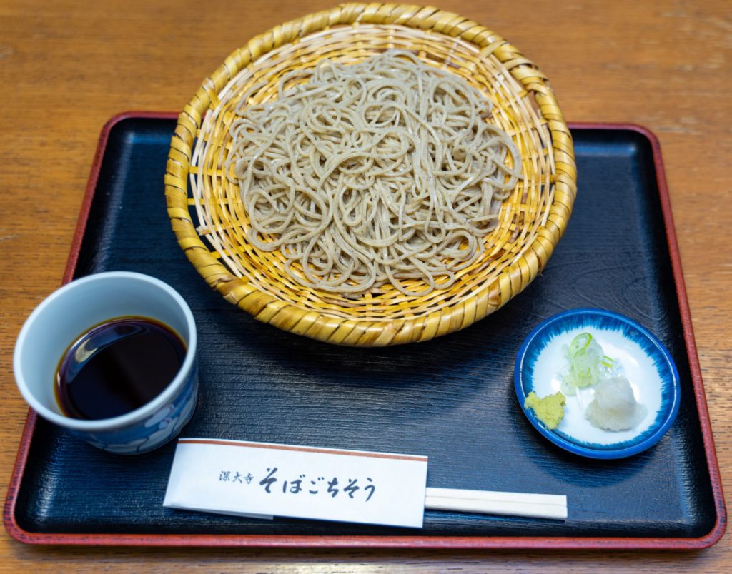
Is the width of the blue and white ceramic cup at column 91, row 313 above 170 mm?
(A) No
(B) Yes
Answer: (A)
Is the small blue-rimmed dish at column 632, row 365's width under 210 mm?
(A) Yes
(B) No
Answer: (A)
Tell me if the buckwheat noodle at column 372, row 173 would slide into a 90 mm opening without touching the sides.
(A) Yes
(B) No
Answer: (B)
